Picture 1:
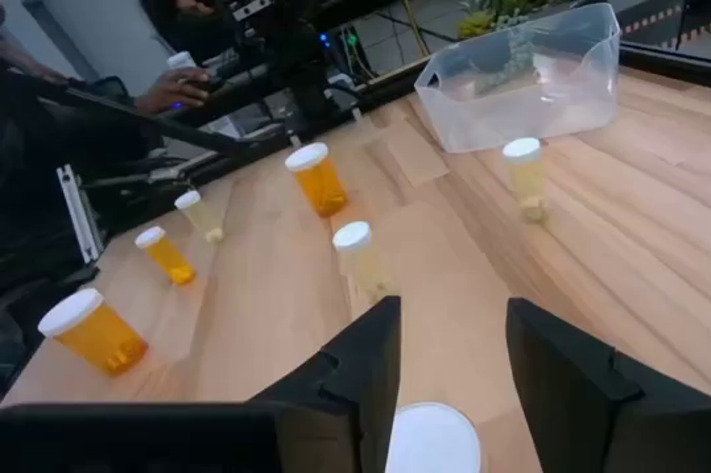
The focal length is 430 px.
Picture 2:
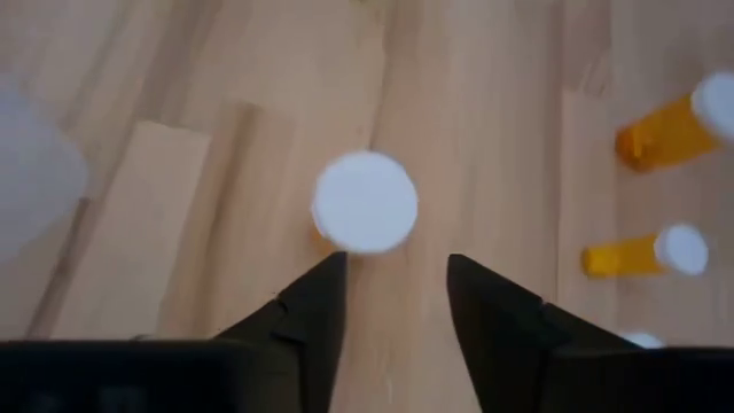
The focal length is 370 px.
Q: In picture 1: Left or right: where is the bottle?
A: Right
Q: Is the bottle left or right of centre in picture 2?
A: Right
